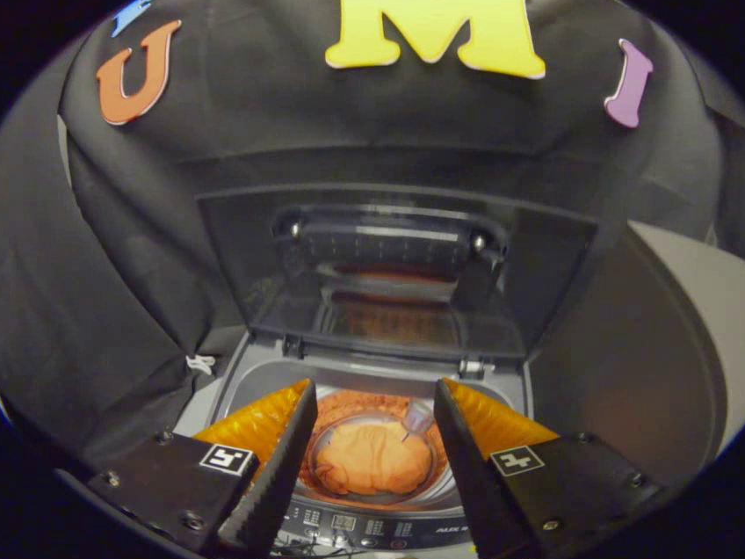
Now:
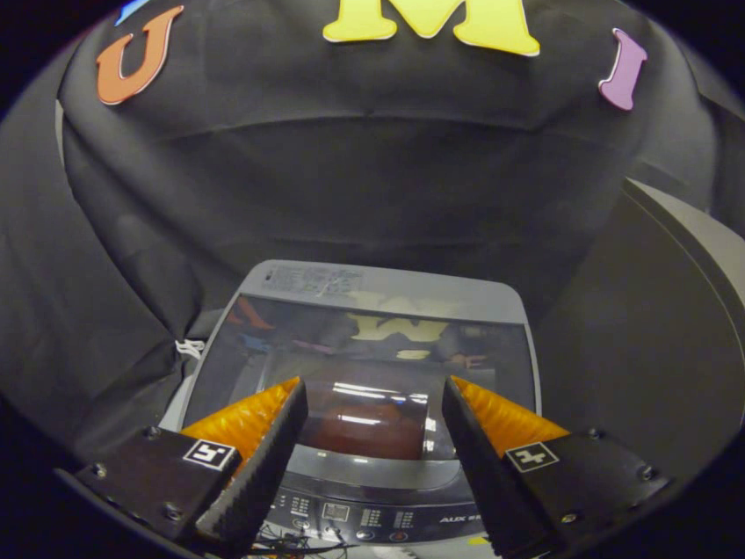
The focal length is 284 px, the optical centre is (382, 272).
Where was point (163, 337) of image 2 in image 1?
[174, 353]
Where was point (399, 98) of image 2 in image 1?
[403, 126]
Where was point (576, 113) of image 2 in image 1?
[581, 135]
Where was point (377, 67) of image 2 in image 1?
[380, 93]
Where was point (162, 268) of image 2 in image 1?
[174, 286]
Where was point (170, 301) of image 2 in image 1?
[181, 319]
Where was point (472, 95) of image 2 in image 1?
[476, 121]
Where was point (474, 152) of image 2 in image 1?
[479, 179]
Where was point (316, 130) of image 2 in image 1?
[323, 159]
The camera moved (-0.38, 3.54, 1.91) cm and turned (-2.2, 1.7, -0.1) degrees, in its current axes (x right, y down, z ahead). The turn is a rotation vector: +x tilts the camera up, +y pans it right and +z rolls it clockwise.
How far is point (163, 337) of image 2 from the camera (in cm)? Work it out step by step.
In image 1: (174, 353)
Lens distortion: too large to triangulate
Estimated depth: about 70.2 cm
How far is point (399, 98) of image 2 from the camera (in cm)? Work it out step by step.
In image 1: (403, 126)
Lens distortion: too large to triangulate
Estimated depth: about 37.8 cm
